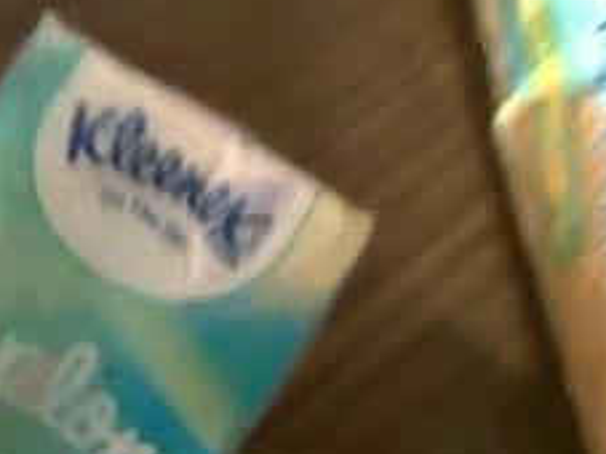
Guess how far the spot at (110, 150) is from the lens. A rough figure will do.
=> The camera is 0.11m from the spot at (110, 150).
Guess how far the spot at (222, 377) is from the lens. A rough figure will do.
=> The camera is 0.11m from the spot at (222, 377).
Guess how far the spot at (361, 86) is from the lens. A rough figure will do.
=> The camera is 0.15m from the spot at (361, 86).
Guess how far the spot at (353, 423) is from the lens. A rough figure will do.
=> The camera is 0.14m from the spot at (353, 423).
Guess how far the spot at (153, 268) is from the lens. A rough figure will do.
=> The camera is 0.11m from the spot at (153, 268).
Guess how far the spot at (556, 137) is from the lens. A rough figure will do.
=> The camera is 0.14m from the spot at (556, 137).
